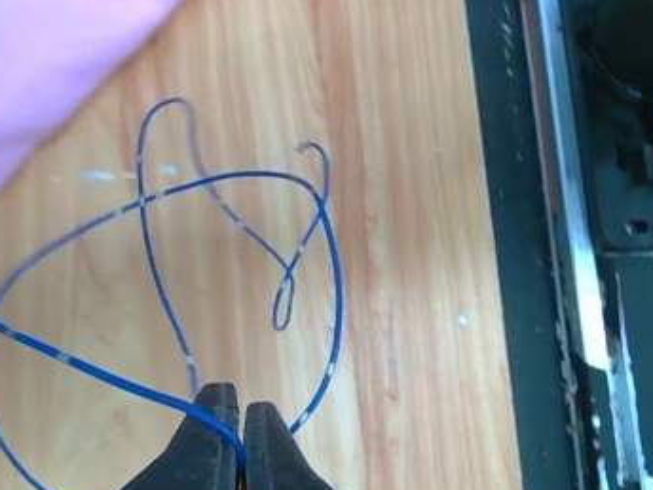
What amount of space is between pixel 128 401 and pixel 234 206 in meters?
0.099

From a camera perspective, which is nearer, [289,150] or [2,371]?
[2,371]

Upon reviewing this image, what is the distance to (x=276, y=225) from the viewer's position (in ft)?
1.224

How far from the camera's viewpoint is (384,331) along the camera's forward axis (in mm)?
367

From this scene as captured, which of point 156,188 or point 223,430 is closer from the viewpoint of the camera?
point 223,430

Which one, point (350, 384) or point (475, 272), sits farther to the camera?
point (475, 272)

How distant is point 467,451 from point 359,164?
138mm

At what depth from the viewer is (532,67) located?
42.0 centimetres

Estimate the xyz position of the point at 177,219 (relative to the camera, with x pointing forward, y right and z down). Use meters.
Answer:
(0.367, -0.068, -0.011)

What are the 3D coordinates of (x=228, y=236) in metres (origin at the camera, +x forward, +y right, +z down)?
(0.368, -0.045, -0.004)

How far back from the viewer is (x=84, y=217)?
0.360 m

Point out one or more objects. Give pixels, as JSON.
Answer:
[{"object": "blue cable", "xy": [55, 354]}]

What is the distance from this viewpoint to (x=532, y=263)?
0.394 m

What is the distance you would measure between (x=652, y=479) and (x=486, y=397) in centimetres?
8.1

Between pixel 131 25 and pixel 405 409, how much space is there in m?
0.209

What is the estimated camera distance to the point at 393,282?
0.374m

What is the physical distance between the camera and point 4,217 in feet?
1.163

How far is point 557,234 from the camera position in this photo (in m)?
0.400
